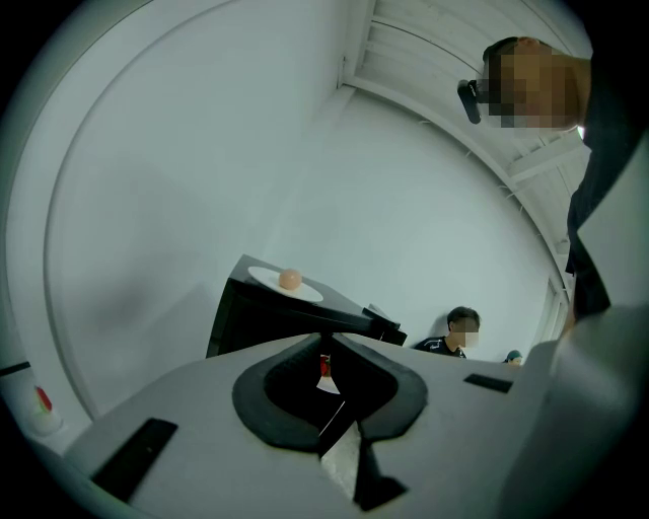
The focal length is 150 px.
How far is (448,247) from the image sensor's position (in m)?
1.041

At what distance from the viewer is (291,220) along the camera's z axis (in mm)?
965

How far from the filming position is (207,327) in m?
0.679

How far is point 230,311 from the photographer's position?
7.99 inches

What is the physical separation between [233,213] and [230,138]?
1.095ft

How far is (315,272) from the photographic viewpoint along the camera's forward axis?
97.3cm

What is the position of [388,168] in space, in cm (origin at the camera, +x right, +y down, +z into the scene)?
(47.8, -67.9, 101.3)

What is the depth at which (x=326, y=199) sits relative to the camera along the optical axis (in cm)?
98.1

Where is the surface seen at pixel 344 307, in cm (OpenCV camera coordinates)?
(4.4, 11.6, 34.8)

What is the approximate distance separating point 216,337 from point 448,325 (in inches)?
56.49

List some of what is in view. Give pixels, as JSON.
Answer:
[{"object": "plate", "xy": [266, 278]}]

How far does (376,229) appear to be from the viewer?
100.0 centimetres

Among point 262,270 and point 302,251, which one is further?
point 302,251

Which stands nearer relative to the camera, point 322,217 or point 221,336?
point 221,336

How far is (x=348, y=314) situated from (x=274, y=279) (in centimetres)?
17.0

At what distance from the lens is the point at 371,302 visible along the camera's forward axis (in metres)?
0.993

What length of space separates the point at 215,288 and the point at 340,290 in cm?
72.9

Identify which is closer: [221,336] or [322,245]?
[221,336]
